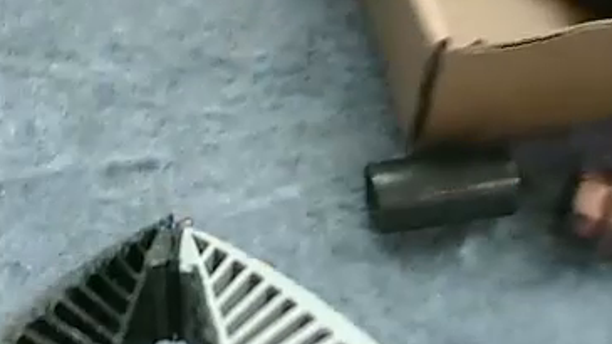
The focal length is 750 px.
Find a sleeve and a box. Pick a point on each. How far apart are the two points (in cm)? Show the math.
Sleeve: pixel (443, 190), depth ≈ 18.4 cm
Box: pixel (591, 74), depth ≈ 18.0 cm
Difference in the image plane ≈ 4.4 cm
Depth difference = 18.4 - 18.0 = 0.4 cm
Distance = sqrt(difference in the image plane^2 + depth difference^2) = sqrt(4.4^2 + 0.4^2) = 4.4 cm
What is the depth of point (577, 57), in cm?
17.2
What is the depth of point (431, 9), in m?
0.166
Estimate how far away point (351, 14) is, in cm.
22.9
